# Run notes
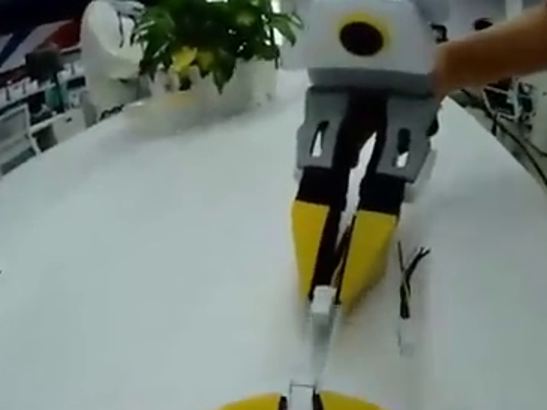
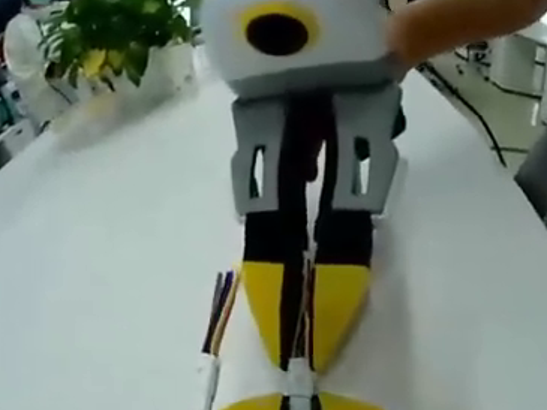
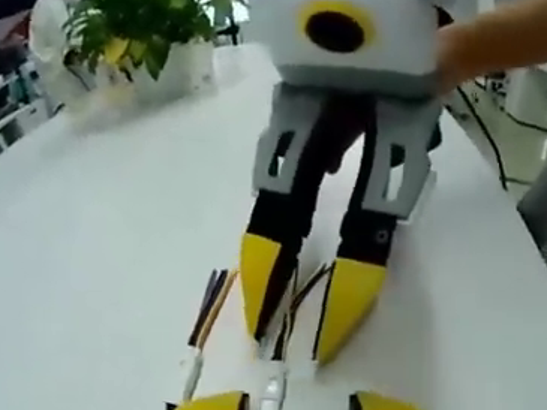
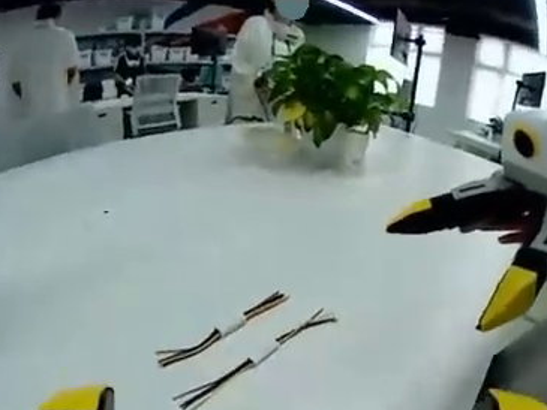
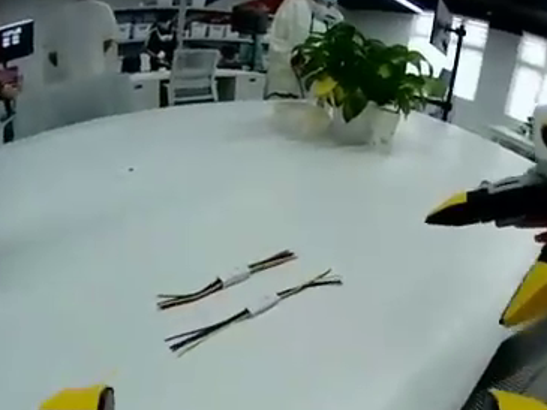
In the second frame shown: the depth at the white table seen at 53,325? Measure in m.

0.195

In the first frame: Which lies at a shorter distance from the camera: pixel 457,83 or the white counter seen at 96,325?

white counter seen at 96,325

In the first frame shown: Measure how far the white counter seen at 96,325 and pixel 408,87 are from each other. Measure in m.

0.257

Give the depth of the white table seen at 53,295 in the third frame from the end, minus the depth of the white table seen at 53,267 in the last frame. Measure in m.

-0.096

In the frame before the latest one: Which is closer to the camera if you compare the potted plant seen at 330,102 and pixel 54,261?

pixel 54,261

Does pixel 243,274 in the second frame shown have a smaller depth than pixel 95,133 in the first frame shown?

Yes.

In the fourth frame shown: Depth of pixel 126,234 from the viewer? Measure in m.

0.456

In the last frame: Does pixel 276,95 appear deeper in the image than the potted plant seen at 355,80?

Yes.

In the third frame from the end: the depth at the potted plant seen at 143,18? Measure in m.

0.511

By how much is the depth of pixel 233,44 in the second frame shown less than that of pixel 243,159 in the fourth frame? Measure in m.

0.754

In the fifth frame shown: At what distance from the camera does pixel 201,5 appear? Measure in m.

5.065

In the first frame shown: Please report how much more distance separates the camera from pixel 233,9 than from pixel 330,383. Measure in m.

0.422

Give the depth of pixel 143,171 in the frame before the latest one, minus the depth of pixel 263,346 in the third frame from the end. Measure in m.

0.584

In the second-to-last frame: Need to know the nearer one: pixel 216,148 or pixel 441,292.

pixel 441,292

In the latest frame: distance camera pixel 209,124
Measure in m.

0.883

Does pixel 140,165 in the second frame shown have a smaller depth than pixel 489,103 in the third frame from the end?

Yes.

